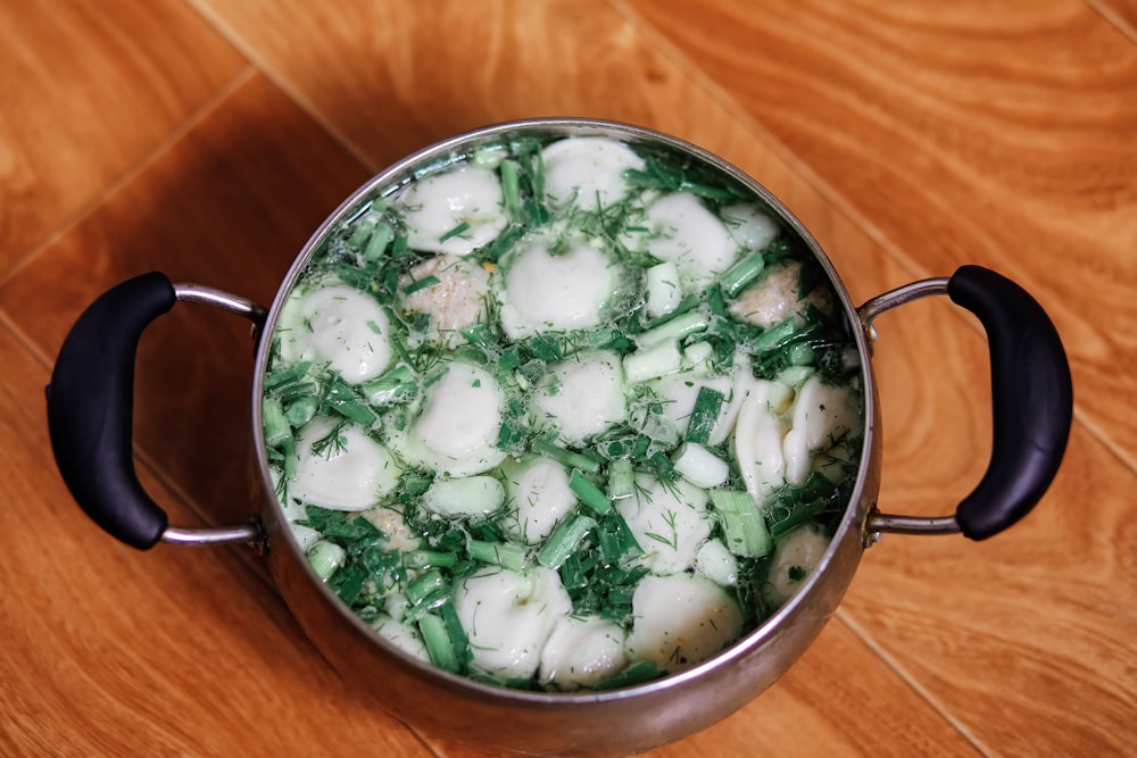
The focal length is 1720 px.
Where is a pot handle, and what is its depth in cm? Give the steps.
Pixel: (110, 410)
Endpoints: (119, 538), (126, 281)
Apparent size = √((126 - 119)² + (538 - 281)²) = 257 px
True size ≈ 8.2 cm
Depth = focal length · true size / apparent size = 1720 · 8.2 / 257 = 54.9 cm
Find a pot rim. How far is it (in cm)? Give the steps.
Pixel: (456, 153)
Endpoints: (360, 185), (797, 613)
Apparent size = √((797 - 360)² + (613 - 185)²) = 612 px
True size ≈ 20.8 cm
Depth = focal length · true size / apparent size = 1720 · 20.8 / 612 = 58.5 cm
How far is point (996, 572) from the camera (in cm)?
68.1
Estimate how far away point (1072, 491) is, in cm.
69.2
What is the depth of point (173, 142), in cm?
73.1
